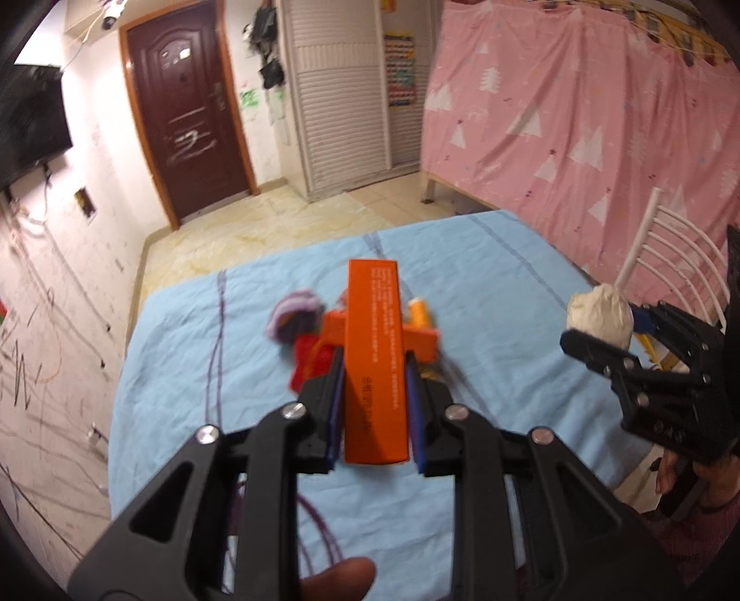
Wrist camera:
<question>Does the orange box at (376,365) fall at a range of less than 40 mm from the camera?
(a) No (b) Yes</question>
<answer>a</answer>
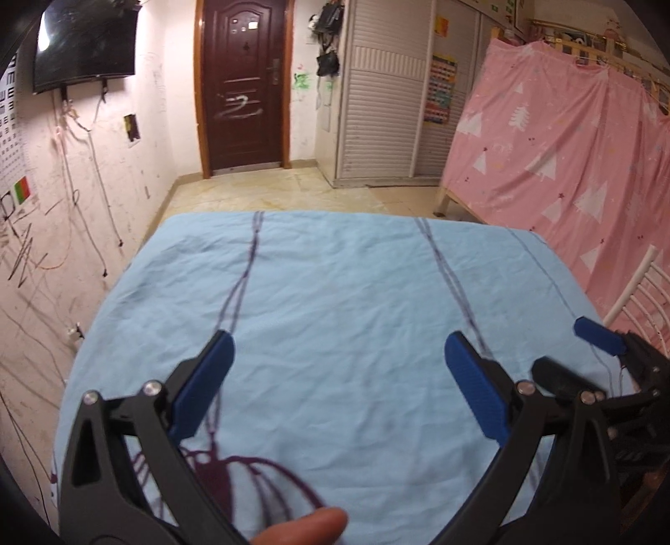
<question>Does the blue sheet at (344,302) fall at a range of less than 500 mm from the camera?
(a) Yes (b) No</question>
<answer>a</answer>
